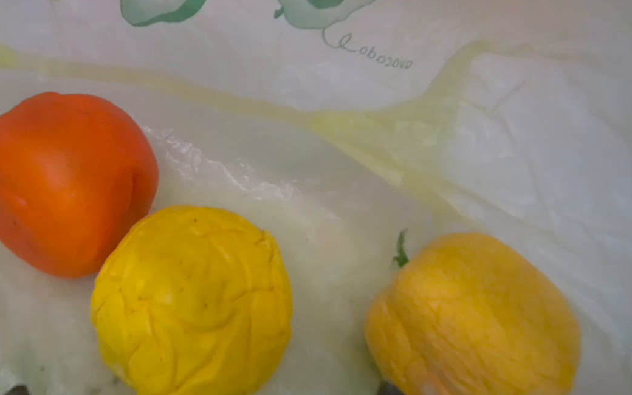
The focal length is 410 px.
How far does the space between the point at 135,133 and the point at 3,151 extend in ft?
0.172

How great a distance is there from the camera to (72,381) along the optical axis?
0.463 feet

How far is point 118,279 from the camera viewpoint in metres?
0.119

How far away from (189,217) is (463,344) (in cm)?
9.3

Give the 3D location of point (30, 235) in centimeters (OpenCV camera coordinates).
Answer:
(-11.2, 1.5, 13.9)

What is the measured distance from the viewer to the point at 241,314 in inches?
5.02

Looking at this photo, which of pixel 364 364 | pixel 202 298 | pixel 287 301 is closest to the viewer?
pixel 202 298

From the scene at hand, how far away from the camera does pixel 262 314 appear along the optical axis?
13.3 centimetres

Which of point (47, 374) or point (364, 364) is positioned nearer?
point (47, 374)

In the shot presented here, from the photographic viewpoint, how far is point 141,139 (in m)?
0.166

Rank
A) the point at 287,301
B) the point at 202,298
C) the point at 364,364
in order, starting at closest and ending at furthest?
the point at 202,298
the point at 287,301
the point at 364,364

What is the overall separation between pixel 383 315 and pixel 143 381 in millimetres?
89

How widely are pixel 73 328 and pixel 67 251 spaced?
0.106 feet

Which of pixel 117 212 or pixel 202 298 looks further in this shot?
pixel 117 212

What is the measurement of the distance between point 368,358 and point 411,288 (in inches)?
2.03

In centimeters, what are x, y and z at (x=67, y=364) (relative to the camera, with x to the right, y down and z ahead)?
(-9.7, 6.2, 14.3)

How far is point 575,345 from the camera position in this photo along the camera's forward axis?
158 mm

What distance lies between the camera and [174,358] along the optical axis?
0.114m

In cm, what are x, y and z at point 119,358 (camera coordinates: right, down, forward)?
(-6.0, 4.6, 11.6)

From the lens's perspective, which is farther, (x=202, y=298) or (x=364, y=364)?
(x=364, y=364)

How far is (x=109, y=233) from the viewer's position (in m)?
0.150

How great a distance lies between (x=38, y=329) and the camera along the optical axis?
14.6 cm
